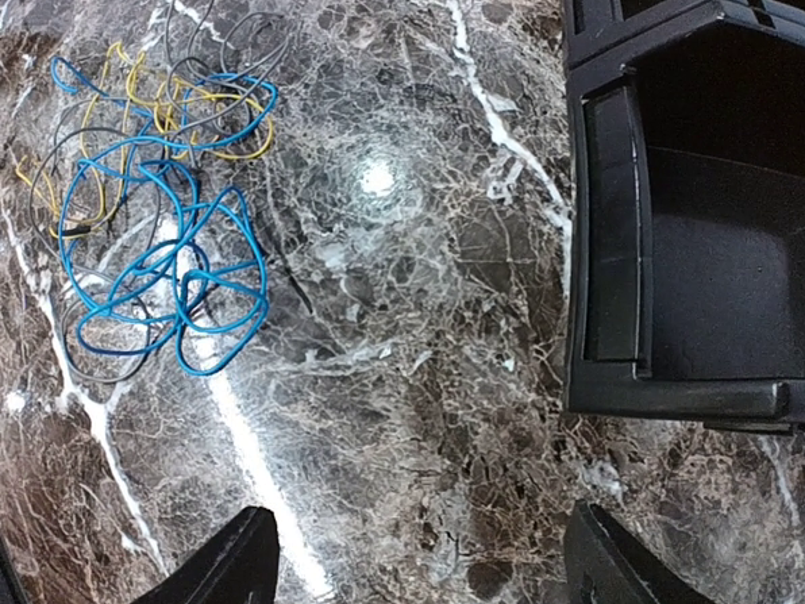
end effector to the black three-compartment bin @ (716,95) axial	8.9 cm
fingertip line-up move for the black three-compartment bin	10.6 cm to the right, 9.6 cm up
